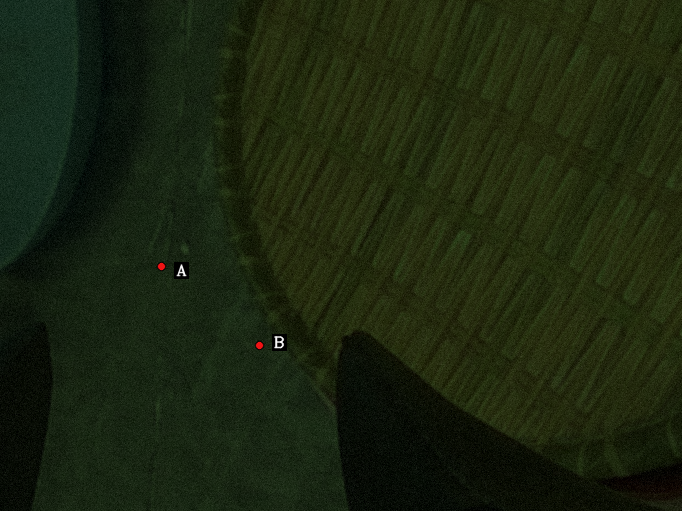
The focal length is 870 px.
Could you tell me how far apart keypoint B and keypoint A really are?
6.2 cm
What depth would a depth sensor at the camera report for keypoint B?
31.5 cm
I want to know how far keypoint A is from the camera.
34.9 cm
